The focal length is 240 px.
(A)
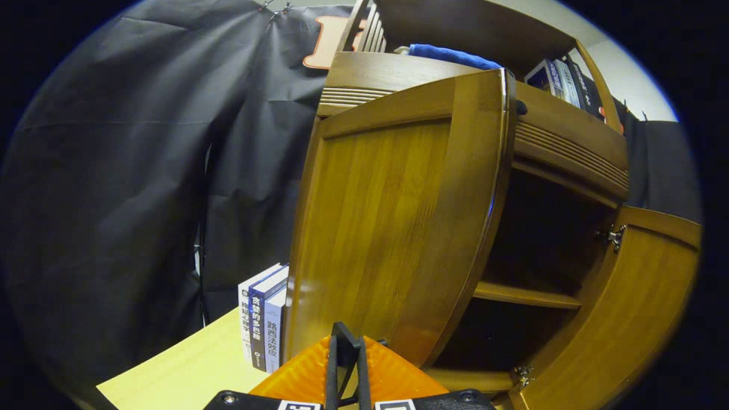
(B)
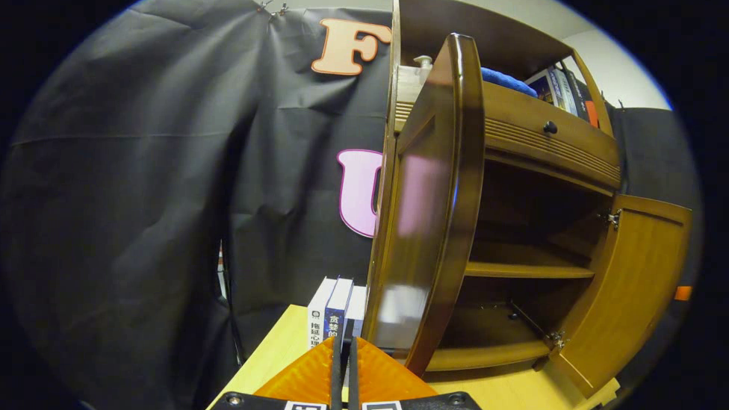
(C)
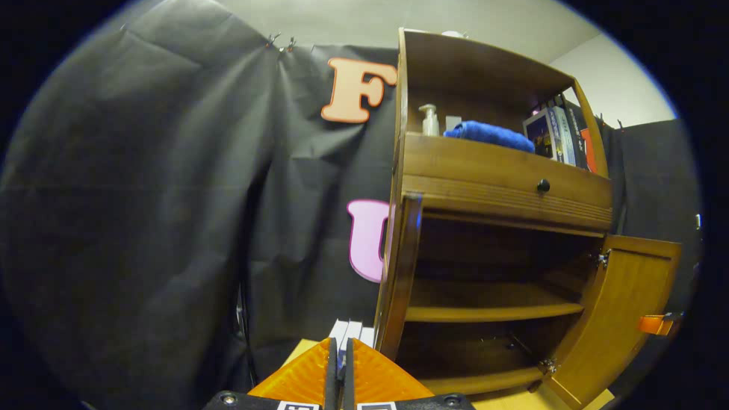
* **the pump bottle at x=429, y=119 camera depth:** 0.64 meters.
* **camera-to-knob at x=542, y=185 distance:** 0.36 meters.
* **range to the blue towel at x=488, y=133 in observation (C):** 0.42 meters.
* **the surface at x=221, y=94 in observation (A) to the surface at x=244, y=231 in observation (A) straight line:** 0.49 meters.
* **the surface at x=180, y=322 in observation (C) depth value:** 0.35 meters.
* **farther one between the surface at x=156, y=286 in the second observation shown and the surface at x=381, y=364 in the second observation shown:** The surface at x=156, y=286 in the second observation shown.
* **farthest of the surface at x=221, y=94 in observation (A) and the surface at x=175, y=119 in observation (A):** The surface at x=221, y=94 in observation (A).
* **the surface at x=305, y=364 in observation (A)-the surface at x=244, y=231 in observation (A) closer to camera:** The surface at x=305, y=364 in observation (A).
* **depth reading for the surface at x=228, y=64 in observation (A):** 0.54 meters.
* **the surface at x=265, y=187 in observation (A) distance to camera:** 0.67 meters.
